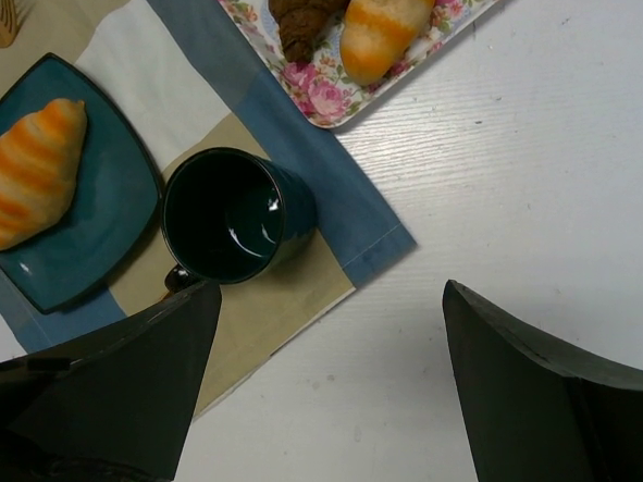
Between the dark brown pastry @ column 303, row 3 and the bread @ column 41, row 146, which sits closer to the tool tip? Use a full sentence. Of the bread @ column 41, row 146 and the dark brown pastry @ column 303, row 3, the fingertips are closer to the dark brown pastry.
For the next grasp on the floral tray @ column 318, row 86, shift left or shift right? Use a full sentence. Aligning the TCP with the floral tray requires a shift to the left.
Determine the axial distance between the fingertips and the floral tray. No need to be exact. Use a full sentence. The axial distance from the jaws to the floral tray is 0.23 metres.
